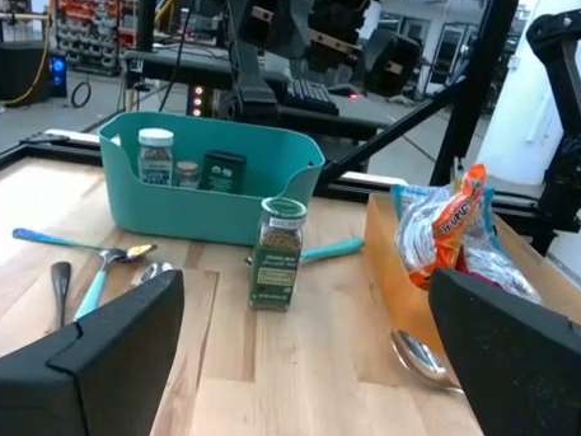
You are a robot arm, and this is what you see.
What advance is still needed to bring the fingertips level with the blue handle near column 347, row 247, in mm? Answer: about 405 mm
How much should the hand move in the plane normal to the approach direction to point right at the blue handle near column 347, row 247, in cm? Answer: right: 9.0 cm, down: 17.3 cm
